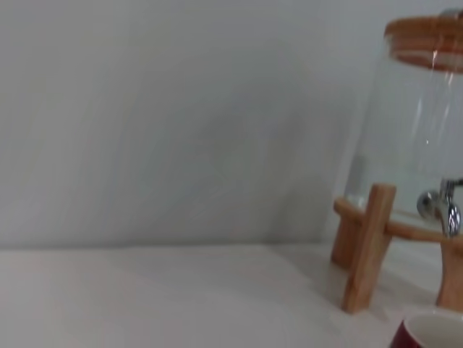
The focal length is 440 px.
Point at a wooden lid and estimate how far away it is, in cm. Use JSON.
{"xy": [426, 36], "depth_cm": 44.6}
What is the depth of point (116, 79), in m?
0.464
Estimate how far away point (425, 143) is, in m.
0.487
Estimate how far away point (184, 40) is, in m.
0.490
